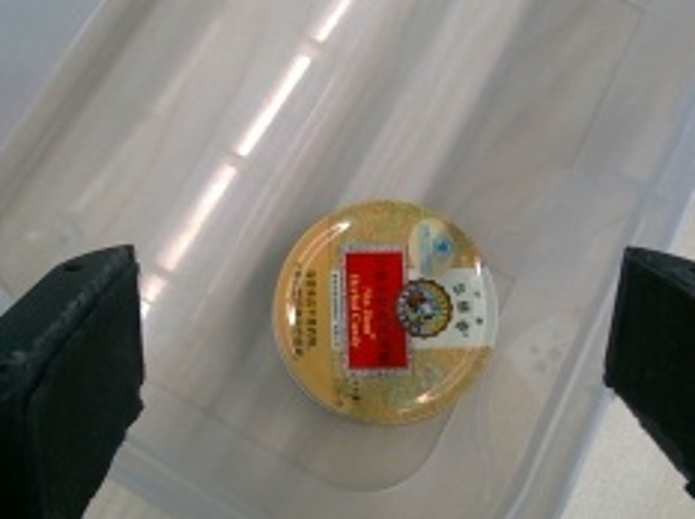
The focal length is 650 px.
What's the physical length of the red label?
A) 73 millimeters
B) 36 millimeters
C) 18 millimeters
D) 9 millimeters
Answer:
B) 36 millimeters
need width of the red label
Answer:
15 millimeters.
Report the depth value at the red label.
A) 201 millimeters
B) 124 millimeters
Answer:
A) 201 millimeters
